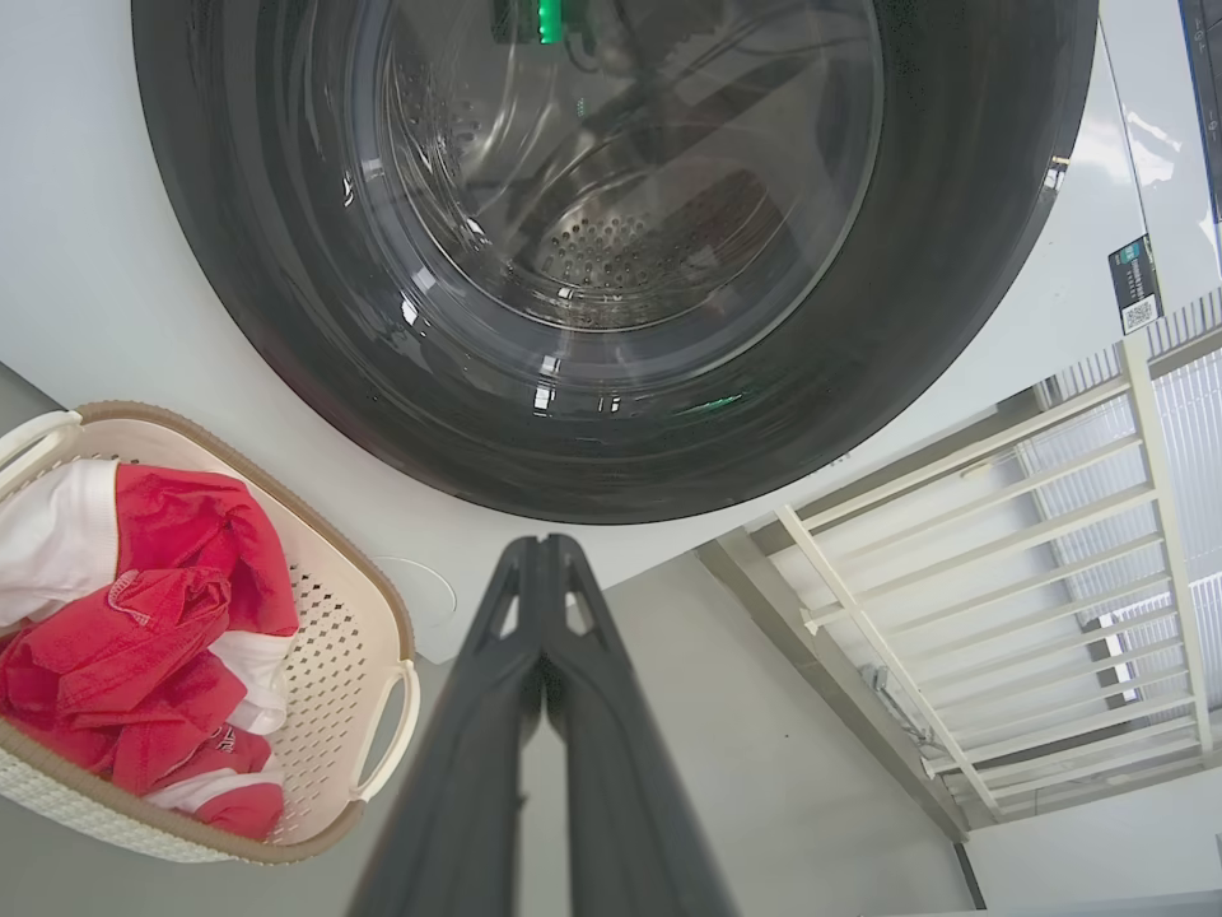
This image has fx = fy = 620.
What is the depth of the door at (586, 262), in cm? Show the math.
Physical size ≈ 47.0 cm
Endpoints: (199, 262), (1022, 262)
Apparent size = 1022 - 199 = 823 px
Depth = focal length * physical size / apparent size = 620 * 47.0 / 823 = 35.4 cm
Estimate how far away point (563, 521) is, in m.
0.465
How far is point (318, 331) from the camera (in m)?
0.394
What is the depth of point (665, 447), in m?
0.430
